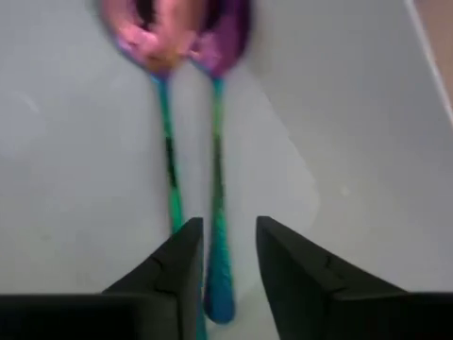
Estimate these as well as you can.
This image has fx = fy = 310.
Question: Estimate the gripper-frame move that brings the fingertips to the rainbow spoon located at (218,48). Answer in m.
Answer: Left: 0.002 metres; up: 0.061 metres; forward: 0.044 metres

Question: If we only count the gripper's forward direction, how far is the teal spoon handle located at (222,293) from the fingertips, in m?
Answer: 0.032 metres

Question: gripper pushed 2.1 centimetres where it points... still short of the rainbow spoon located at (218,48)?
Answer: Yes

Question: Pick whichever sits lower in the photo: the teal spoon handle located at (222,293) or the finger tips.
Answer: The teal spoon handle located at (222,293)

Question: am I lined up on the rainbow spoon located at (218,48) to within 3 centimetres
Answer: No

